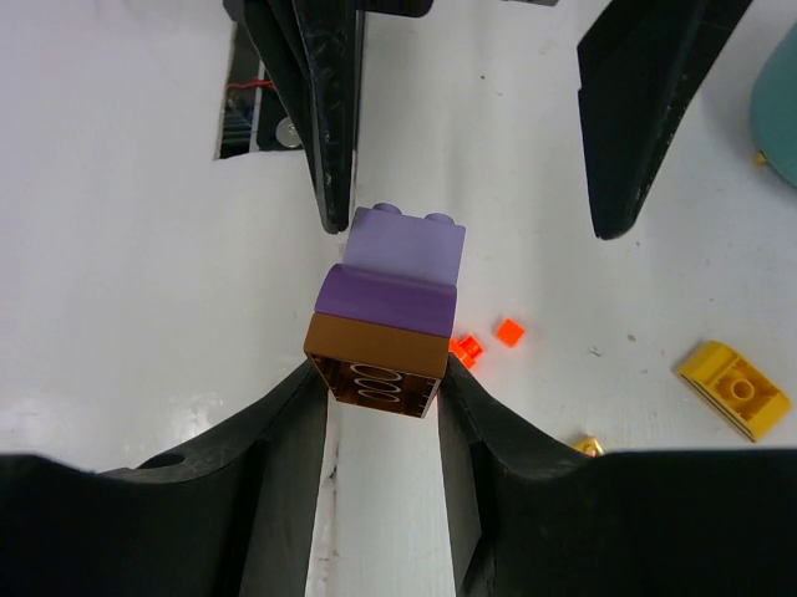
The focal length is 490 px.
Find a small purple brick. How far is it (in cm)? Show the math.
Location: (391, 243)
Endpoints: (350, 232), (460, 252)
Size in the image = sqrt((460 - 350)**2 + (252 - 232)**2) = 112 px
True size ~ 3.1 cm
Depth = focal length * true size / size in the image = 490 * 3.1 / 112 = 13.6 cm
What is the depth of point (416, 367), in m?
0.109
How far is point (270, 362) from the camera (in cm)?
37.8
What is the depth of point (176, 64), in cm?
46.3
